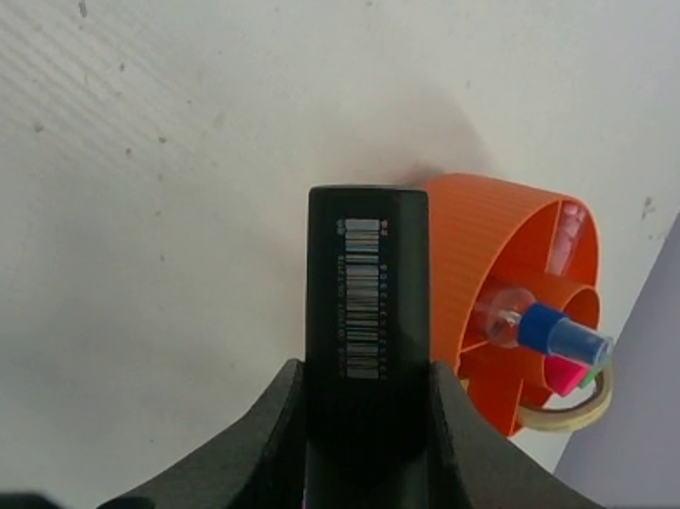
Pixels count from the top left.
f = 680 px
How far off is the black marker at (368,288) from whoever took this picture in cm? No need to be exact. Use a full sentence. From the viewpoint of this photo, the black marker at (368,288) is 13 cm away.
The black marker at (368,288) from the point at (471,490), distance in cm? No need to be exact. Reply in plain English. Straight-line distance, the black marker at (368,288) to the point at (471,490): 6 cm.
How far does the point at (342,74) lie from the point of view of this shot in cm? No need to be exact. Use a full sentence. The point at (342,74) lies at roughly 35 cm from the camera.
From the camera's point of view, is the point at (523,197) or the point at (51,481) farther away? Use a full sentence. Depth comparison of the point at (51,481) and the point at (523,197): the farther is the point at (523,197).
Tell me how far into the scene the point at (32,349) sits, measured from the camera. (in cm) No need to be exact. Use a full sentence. The camera sees the point at (32,349) at a depth of 28 cm.
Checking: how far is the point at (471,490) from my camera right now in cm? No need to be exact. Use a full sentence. From where the picture was taken, the point at (471,490) is about 8 cm away.
